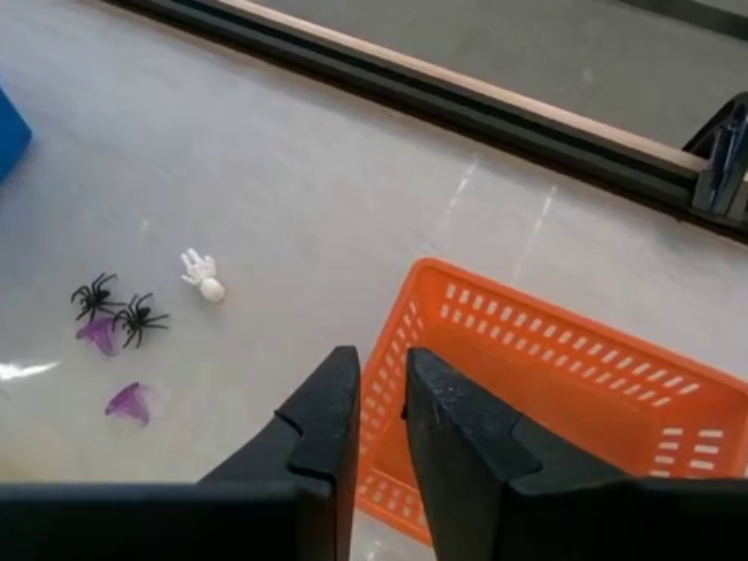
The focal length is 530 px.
> Estimate depth: the tiny white trinket seen at <201, 265>. Tell me briefly.
Estimated at 0.310 meters.
> How far does the arm still need to advance before the fingertips are even with the tiny black plastic spider seen at <136, 317>? Tell me briefly.
Around 0.190 meters to go.
> how far to the orange basket seen at <642, 404> from gripper tips in each direction
Tell me briefly.
0.139 meters right, 0.091 meters down and 0.129 meters forward, gripper frame.
> sideways move needed to align with the tiny black plastic spider seen at <136, 317>? Answer in a sentence.
I'd say 0.134 meters left.
